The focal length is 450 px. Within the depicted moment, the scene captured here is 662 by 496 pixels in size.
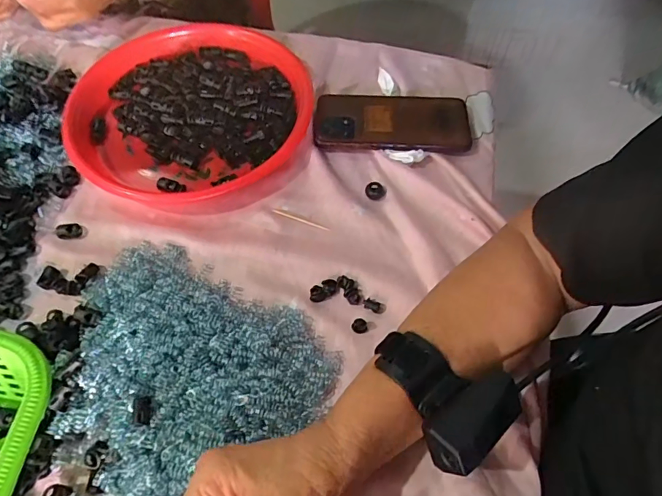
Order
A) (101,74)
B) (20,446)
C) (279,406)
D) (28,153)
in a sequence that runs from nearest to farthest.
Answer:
(20,446), (279,406), (28,153), (101,74)

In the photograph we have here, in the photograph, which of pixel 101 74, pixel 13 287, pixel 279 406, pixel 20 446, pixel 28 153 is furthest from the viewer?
pixel 101 74

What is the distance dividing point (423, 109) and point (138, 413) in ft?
1.318

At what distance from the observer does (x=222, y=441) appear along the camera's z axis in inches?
12.58

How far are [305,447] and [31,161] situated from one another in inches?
15.82

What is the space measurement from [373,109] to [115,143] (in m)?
0.280

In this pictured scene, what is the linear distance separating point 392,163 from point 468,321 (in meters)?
0.203

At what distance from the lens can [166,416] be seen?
322 mm

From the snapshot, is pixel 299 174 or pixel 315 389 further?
pixel 299 174

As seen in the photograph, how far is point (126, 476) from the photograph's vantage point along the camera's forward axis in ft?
1.012

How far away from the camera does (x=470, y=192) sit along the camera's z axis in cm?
44.0

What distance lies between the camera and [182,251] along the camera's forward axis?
415mm

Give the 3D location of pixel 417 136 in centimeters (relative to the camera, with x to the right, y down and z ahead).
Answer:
(9.1, -11.8, 47.3)

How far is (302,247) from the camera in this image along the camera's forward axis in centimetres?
41.9

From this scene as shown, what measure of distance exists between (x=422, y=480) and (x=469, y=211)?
0.773 ft

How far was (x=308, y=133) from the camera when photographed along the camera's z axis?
0.468m

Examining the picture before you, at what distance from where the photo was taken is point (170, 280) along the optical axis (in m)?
0.389

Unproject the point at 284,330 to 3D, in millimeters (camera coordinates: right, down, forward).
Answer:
(-39, 68, 373)

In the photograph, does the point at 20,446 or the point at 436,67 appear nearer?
the point at 20,446

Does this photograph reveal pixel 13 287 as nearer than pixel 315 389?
No

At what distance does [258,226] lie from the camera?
0.426m

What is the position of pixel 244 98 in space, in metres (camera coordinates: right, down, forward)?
(-0.094, -0.164, 0.493)

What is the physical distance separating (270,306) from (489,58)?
1813 mm
